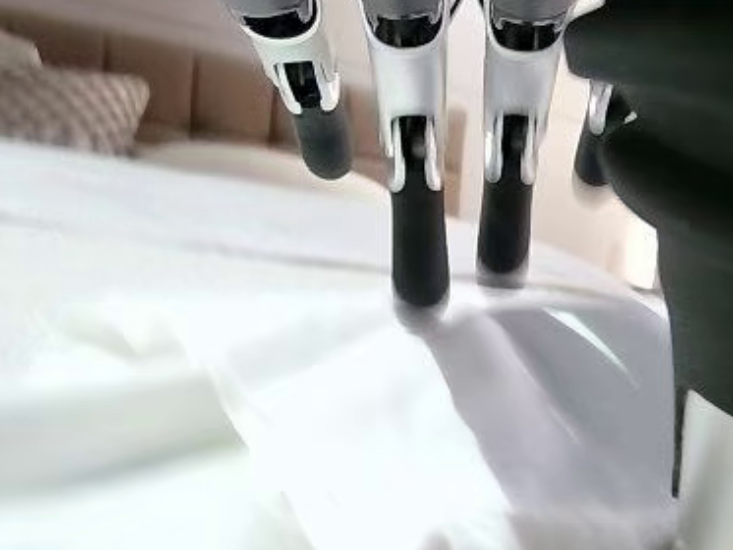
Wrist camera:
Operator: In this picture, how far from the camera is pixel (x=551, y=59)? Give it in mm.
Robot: About 138 millimetres
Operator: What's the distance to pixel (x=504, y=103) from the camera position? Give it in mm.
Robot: About 148 millimetres
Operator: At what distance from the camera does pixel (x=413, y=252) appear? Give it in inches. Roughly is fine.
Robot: About 6 inches
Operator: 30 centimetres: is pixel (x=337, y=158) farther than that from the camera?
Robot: Nope
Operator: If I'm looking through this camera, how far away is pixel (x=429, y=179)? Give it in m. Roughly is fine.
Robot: About 0.16 metres
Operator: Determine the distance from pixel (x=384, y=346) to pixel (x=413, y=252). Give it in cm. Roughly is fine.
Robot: About 4 centimetres
